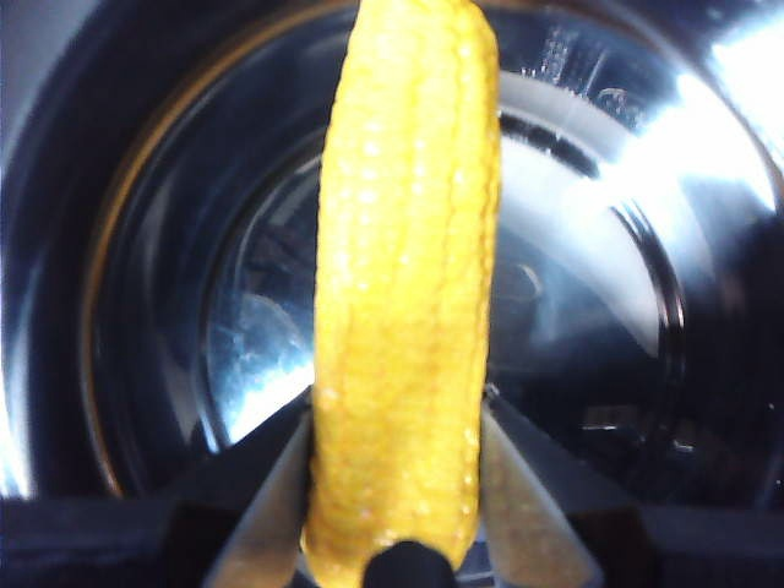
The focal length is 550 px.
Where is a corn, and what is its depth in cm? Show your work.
Position in the image: (409, 174)
Edge pixels: (316, 289), (488, 298)
Size in the image = sqrt((488 - 316)^2 + (298 - 289)^2) = 172 px
Physical size ≈ 3.4 cm
Depth = focal length * physical size / size in the image = 550 * 3.4 / 172 = 10.9 cm
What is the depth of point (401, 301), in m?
0.10
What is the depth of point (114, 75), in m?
0.12
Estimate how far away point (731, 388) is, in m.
0.15
